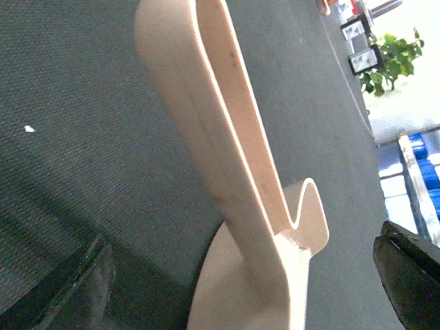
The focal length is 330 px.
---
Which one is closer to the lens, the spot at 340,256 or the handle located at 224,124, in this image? The handle located at 224,124
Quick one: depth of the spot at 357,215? 61.4 cm
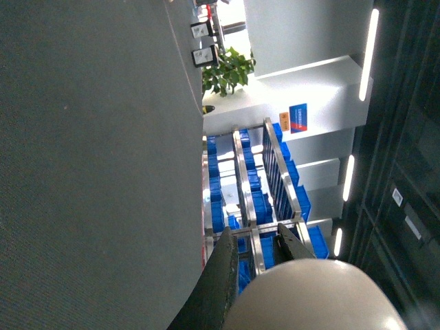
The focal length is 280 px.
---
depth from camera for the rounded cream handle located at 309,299 6.8 cm
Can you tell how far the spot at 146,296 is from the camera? 42.7 cm
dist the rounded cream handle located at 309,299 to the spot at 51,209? 27.8 cm
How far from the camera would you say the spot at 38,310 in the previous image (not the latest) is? 6.9 cm
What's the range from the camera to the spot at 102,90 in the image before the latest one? 17.0 cm
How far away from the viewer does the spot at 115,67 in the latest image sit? 49.9 cm
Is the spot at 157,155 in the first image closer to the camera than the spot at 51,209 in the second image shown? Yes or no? Yes
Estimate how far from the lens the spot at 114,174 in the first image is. 16.2 cm
